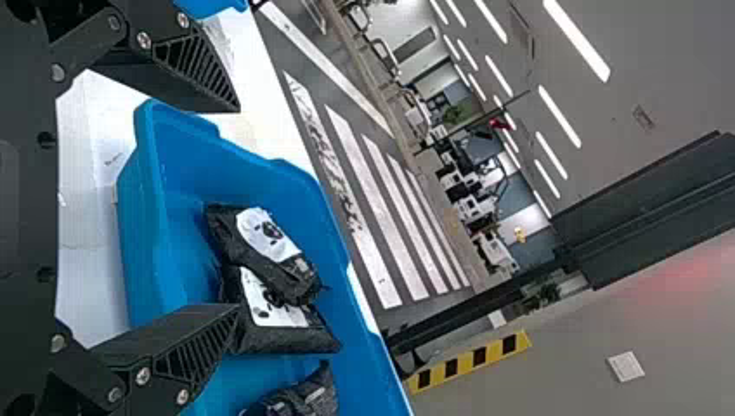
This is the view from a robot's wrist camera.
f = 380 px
camera depth of the bin seen at (148,191) - 0.24 m
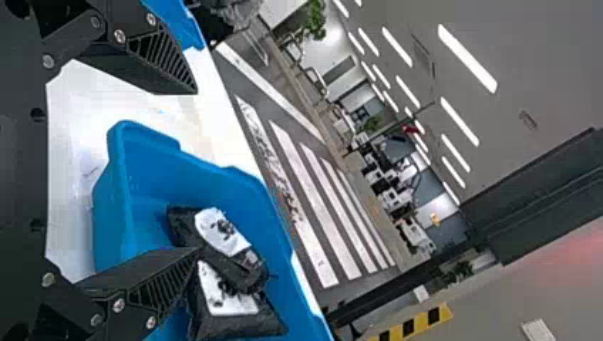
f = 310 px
camera depth of the bin seen at (164,171) - 0.33 m
